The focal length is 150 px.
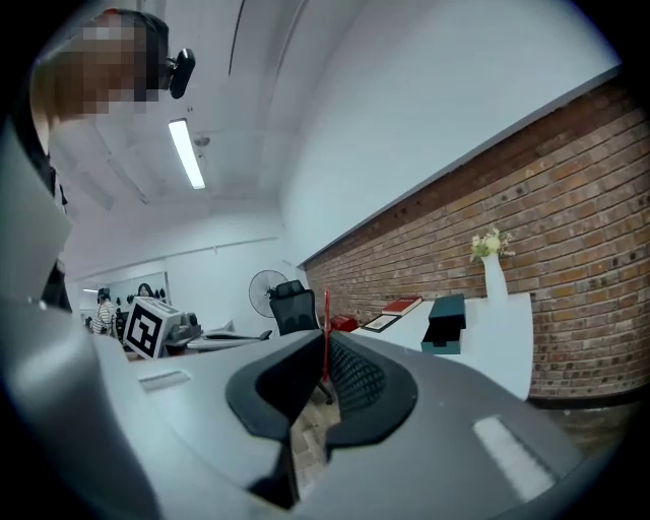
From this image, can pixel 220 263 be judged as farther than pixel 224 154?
Yes

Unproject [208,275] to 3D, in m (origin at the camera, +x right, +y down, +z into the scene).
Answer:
(-2.217, 0.352, 2.392)

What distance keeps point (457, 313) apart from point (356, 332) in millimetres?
525

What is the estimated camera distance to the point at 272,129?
164.9 cm

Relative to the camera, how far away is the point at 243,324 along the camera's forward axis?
96.40 inches

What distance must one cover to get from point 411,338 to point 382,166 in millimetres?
969

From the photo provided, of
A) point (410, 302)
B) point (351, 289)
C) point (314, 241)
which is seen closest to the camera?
point (410, 302)

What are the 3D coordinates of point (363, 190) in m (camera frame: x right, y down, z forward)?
(0.251, -0.486, 1.053)

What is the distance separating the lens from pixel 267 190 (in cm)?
298.7

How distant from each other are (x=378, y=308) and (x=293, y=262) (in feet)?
6.986

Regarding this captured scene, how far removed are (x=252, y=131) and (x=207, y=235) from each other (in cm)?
206.7

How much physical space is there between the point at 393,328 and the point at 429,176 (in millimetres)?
795

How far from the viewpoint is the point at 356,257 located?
1505 millimetres

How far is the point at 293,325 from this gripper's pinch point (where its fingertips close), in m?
1.693

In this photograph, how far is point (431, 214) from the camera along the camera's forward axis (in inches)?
31.27

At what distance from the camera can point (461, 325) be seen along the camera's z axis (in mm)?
453

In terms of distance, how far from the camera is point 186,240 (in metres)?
2.316

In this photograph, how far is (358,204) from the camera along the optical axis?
1.140 m

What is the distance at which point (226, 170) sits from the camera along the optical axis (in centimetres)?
207.7

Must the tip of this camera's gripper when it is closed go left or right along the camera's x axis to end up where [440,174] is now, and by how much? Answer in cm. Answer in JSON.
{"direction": "right", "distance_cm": 56.8}

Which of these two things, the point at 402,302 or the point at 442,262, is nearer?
the point at 442,262

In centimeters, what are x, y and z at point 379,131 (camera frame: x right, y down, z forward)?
(32.2, -79.8, 78.7)

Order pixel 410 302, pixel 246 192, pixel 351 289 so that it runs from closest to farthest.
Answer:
pixel 410 302 → pixel 351 289 → pixel 246 192

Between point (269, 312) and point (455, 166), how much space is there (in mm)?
2627

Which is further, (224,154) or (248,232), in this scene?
(248,232)

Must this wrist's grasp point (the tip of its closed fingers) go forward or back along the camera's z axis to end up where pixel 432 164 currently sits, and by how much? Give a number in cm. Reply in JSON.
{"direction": "forward", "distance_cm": 48.9}

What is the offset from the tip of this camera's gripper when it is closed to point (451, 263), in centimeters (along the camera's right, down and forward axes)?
(70.7, -1.4, 62.9)
